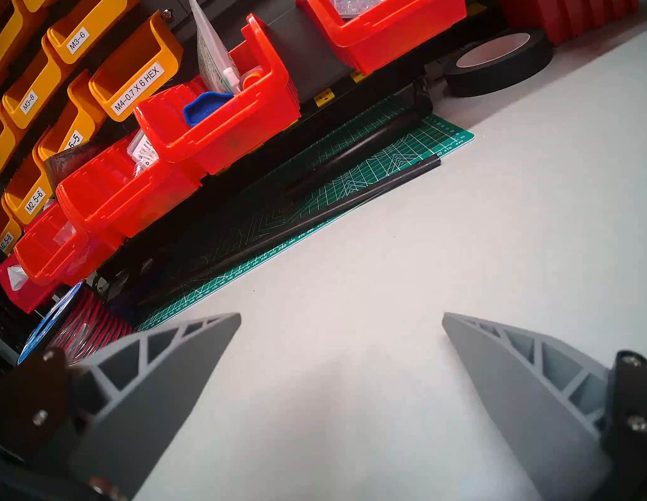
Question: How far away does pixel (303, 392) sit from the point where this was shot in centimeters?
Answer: 14.9 cm

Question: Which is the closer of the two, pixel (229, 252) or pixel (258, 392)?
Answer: pixel (258, 392)

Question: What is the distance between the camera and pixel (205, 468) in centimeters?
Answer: 14.7 cm

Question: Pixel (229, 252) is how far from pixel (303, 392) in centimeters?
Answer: 18.8 cm

